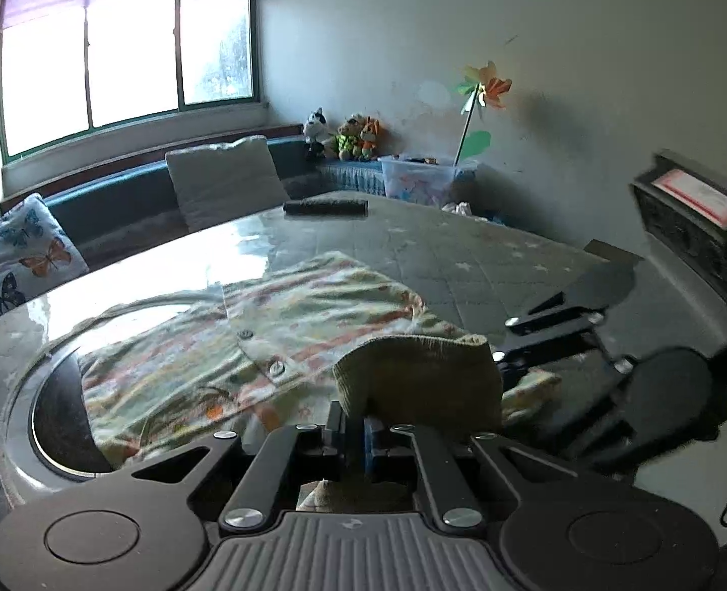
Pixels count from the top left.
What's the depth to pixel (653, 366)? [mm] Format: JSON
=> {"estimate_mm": 132}
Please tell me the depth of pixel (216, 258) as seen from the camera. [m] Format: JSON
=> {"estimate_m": 0.534}
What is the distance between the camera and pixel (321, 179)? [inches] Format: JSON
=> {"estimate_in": 90.4}
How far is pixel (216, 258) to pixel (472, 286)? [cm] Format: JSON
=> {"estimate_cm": 36.9}
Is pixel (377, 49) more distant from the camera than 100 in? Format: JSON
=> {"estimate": false}
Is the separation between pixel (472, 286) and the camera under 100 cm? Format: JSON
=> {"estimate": true}
